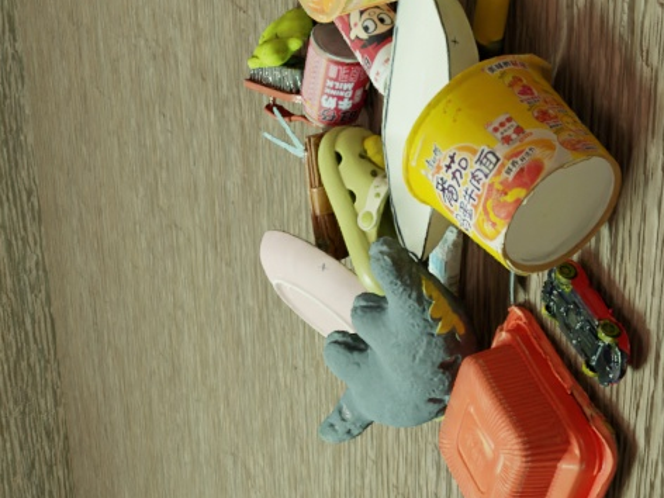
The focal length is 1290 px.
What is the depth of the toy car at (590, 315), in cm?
97.9
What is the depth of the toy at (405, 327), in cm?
117.8
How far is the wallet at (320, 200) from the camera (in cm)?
130.6
